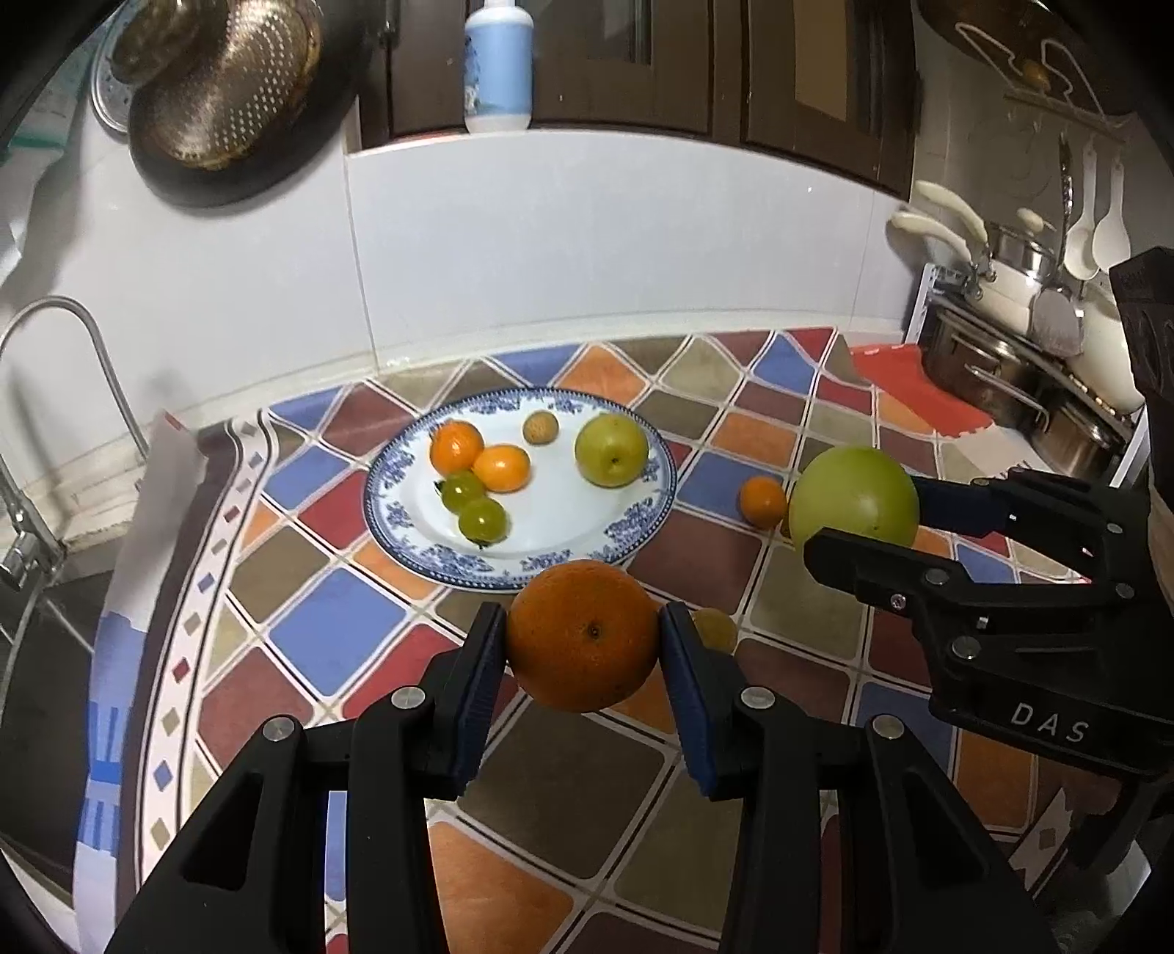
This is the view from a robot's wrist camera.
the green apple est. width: 4.9 cm
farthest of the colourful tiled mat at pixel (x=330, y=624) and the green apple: the green apple
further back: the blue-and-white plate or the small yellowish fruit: the blue-and-white plate
